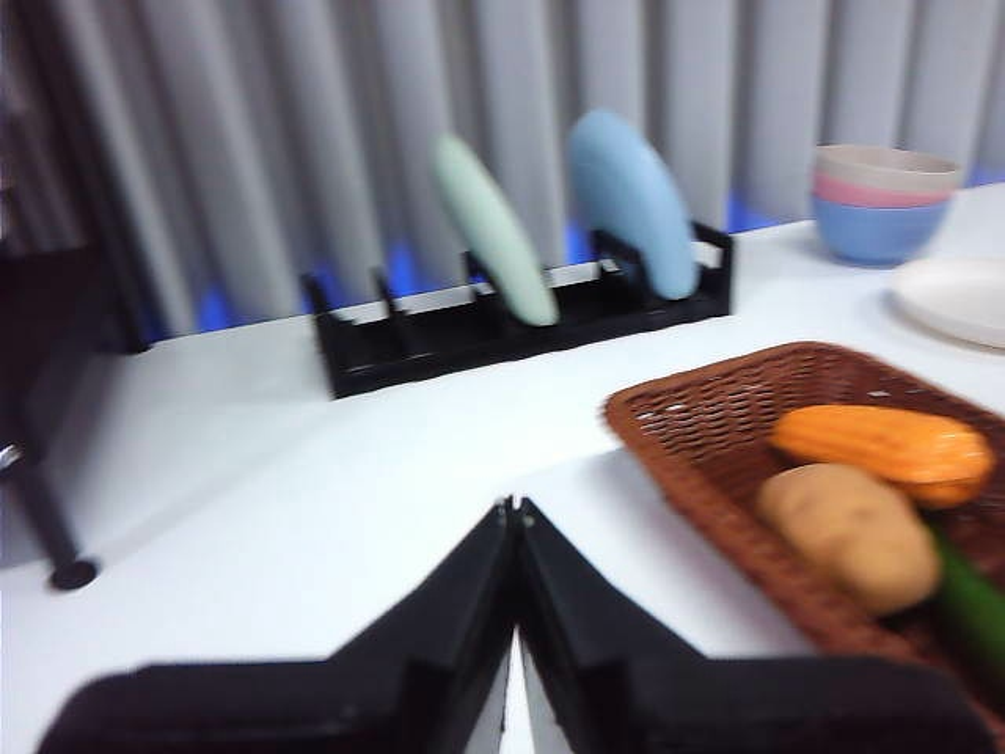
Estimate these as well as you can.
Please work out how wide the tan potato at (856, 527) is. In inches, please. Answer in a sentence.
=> The true width of the tan potato at (856, 527) is 3.3 inches.
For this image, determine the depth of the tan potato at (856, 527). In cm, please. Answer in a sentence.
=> From where the picture was taken, the tan potato at (856, 527) is about 31.0 centimeters away.
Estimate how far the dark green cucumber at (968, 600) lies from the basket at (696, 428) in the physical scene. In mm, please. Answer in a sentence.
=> A string stretched from the basket at (696, 428) to the dark green cucumber at (968, 600) would measure 185 millimeters.
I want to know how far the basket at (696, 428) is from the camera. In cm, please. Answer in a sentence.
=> The range from the camera to the basket at (696, 428) is 46.5 centimeters.
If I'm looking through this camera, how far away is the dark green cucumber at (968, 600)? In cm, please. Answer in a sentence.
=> From where the picture was taken, the dark green cucumber at (968, 600) is about 31.0 centimeters away.
